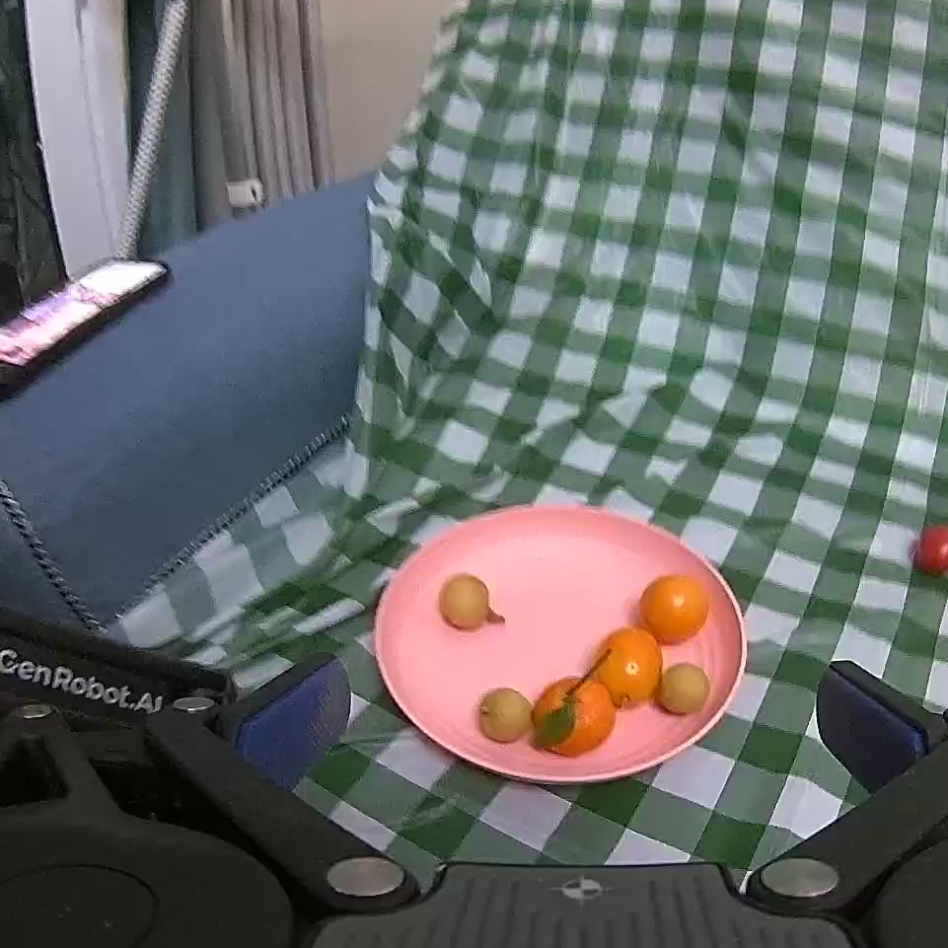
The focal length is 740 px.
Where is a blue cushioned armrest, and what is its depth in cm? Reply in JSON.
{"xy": [178, 381], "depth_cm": 38.5}
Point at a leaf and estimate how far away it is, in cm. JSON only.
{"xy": [554, 727], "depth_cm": 33.5}
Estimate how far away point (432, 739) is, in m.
0.326
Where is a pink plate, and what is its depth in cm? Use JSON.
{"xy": [551, 548], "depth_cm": 46.1}
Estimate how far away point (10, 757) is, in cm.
6.6
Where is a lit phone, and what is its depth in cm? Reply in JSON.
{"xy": [54, 322], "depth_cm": 35.2}
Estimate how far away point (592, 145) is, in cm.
65.8
